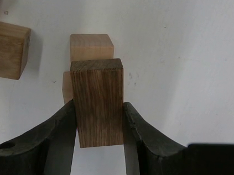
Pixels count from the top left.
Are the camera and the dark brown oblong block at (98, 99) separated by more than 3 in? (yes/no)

yes

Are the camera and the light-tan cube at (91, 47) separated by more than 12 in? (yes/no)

no

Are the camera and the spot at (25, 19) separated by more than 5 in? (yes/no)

yes

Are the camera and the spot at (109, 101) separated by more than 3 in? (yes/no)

yes

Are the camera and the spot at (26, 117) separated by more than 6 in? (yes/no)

yes

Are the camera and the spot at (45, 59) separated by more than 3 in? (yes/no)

yes

